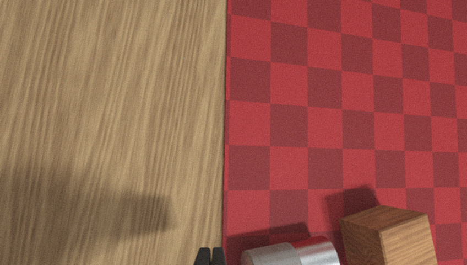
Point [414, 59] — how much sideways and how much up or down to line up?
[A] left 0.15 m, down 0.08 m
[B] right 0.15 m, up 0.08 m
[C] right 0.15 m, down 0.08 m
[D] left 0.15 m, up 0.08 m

[B] right 0.15 m, up 0.08 m

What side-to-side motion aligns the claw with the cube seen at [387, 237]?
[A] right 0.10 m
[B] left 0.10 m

[A] right 0.10 m

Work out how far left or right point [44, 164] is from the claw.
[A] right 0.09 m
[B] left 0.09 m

[B] left 0.09 m

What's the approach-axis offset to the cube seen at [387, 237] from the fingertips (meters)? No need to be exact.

0.03 m

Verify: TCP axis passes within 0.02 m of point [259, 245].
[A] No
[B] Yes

[A] No

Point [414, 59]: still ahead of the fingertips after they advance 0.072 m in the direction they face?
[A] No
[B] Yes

[B] Yes

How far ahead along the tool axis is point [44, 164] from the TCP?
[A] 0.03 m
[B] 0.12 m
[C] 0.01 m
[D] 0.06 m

[A] 0.03 m

